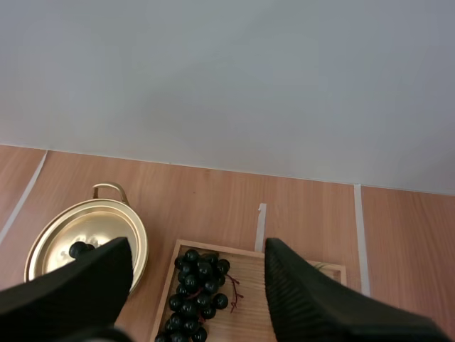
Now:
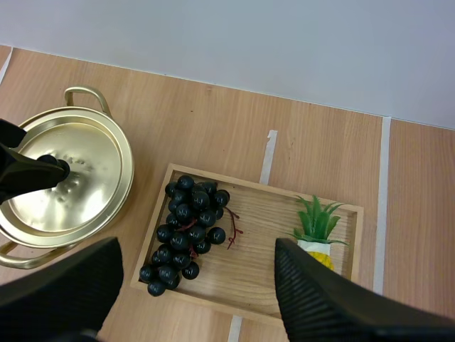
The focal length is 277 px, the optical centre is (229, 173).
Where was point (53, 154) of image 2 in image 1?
[82, 239]
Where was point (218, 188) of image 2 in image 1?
[219, 258]
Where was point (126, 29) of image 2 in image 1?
[139, 135]
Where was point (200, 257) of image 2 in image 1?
[207, 322]
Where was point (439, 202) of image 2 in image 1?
[412, 256]
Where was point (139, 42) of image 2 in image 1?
[150, 142]
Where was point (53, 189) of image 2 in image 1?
hidden
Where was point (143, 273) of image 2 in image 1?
[157, 340]
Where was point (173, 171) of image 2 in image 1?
[181, 246]
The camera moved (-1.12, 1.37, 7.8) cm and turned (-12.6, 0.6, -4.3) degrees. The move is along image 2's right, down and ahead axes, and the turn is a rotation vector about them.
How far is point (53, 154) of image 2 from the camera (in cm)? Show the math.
Same point in image 1: (82, 239)
Lens distortion: small
With the camera's turn undone = (82, 239) rotated by (12.6, -0.6, 4.3) degrees = (80, 166)
Disparity in x = 80 - 53 = 27 px
Pixels from centre = 80 - 229 = -149 px
Depth = (focal length * move right - pixels from centre * move ahead) / disparity = (277 * (-1.12) - (-149) * 7.8) / 27 = (-310.24 - (-1162.2)) / 27 = 851.96 / 27 = 31.6 cm
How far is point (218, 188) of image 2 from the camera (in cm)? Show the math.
Same point in image 1: (219, 258)
Lens distortion: small
With the camera's turn undone = (219, 258) rotated by (12.6, -0.6, 4.3) degrees = (213, 194)
Disparity in y = 194 - 188 = 6 px, too small to triangulate
Estimated depth ~ 37.6 cm
